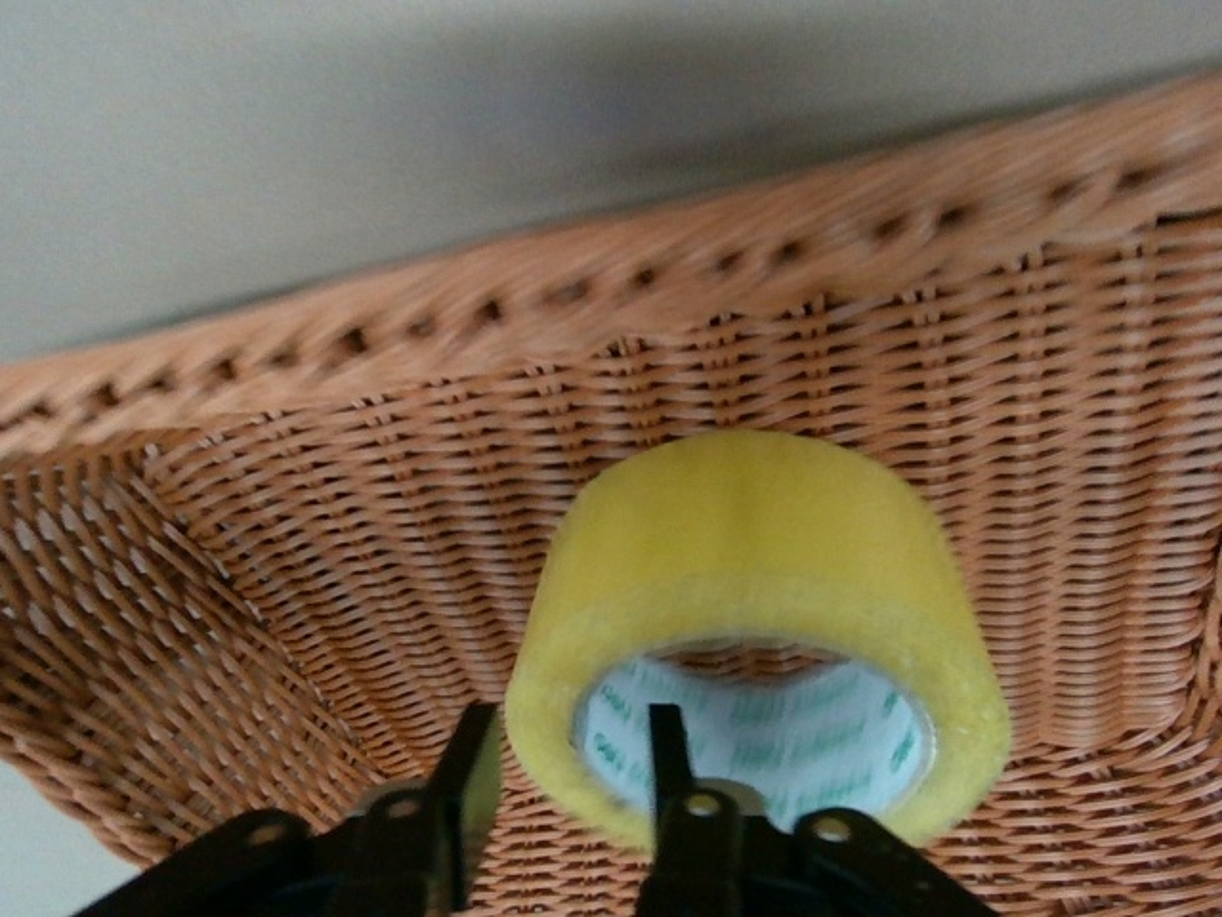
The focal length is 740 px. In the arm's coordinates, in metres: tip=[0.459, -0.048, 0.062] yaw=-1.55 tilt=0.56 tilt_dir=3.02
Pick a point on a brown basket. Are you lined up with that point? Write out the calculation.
Brown basket: at (281, 511)
Where the gripper would land: (570, 746)
Gap right in the picture: about -0.086 m
Gap up in the picture: about 0.019 m
Picture right, in the arm's axes = (cos(yaw), sin(yaw)) = (cos(-1.55), sin(-1.55)) = (0.021, -1.000)
Picture up, in the arm's axes = (-sin(yaw), cos(yaw)) = (1.000, 0.021)
Move = gap right * picture right + gap up * picture up = -0.086 * (0.021, -1.000) + 0.019 * (1.000, 0.021) = (0.017, 0.086) m
Target = tip + move = (0.459, -0.048) + (0.017, 0.086) = (0.476, 0.038) m
Distance to move = sqrt(0.017^2 + 0.086^2) = 0.088 m
Lined up (within 0.02 m)? 0.088 >= 0.02, so no
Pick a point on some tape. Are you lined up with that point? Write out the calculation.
Tape: at (745, 535)
Where the gripper would land: (570, 746)
Gap right in the picture: about 0.035 m
Gap up in the picture: about 0.051 m
Picture right, in the arm's axes = (cos(yaw), sin(yaw)) = (cos(-1.55), sin(-1.55)) = (0.021, -1.000)
Picture up, in the arm's axes = (-sin(yaw), cos(yaw)) = (1.000, 0.021)
Move = gap right * picture right + gap up * picture up = 0.035 * (0.021, -1.000) + 0.051 * (1.000, 0.021) = (0.052, -0.034) m
Target = tip + move = (0.459, -0.048) + (0.052, -0.034) = (0.511, -0.082) m
Distance to move = sqrt(0.052^2 + (-0.034)^2) = 0.062 m
Lined up (within 0.02 m)? 0.062 >= 0.02, so no
